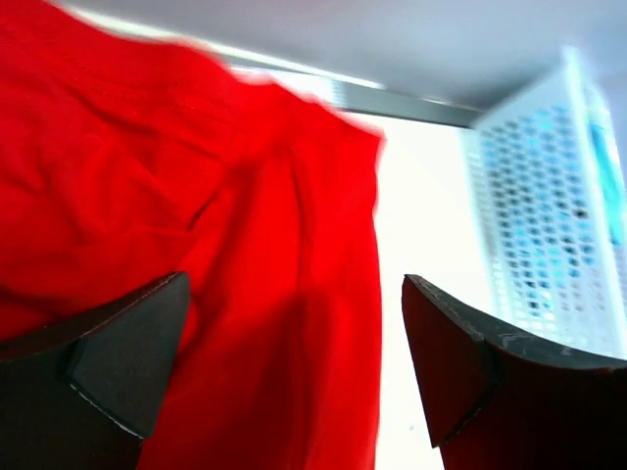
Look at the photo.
Tell me which of the red t-shirt at pixel (197, 196) and the surface at (544, 89) sits nearer to the lens.

the red t-shirt at pixel (197, 196)

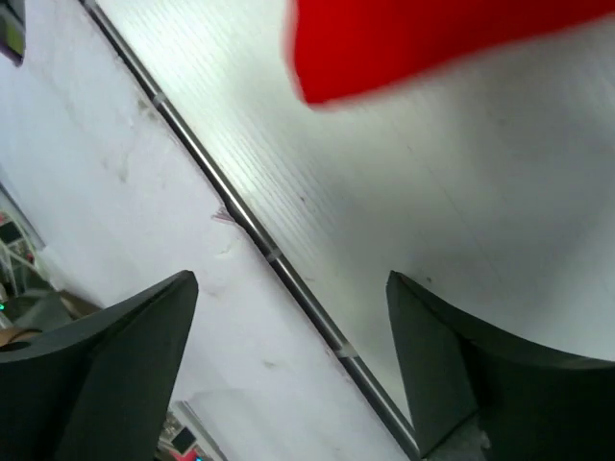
Tell me which of the surface at (294, 274) and the surface at (211, 300) sits nearer to the lens.

the surface at (294, 274)

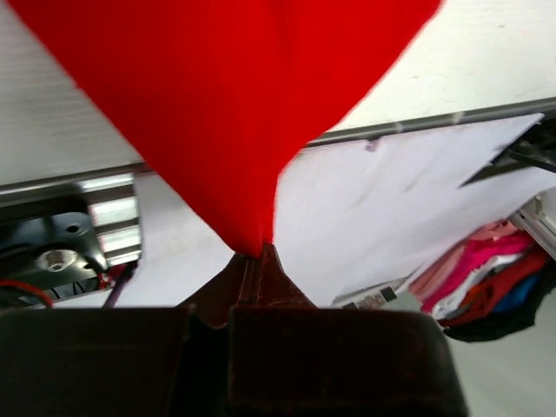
Tell me which of the red cloth at pixel (234, 112) and the surface at (406, 71) sits nearer to the lens.

the red cloth at pixel (234, 112)

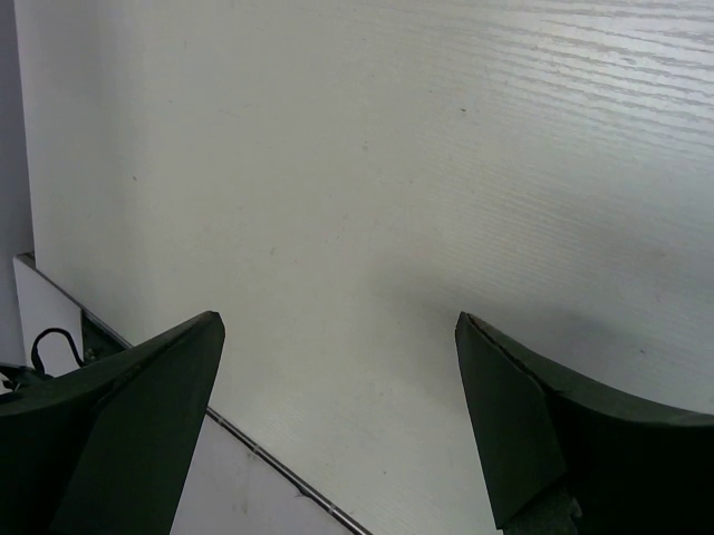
Tell me which of the bare white table at pixel (391, 168) and the surface at (494, 84) sits nearer to the lens.

the surface at (494, 84)

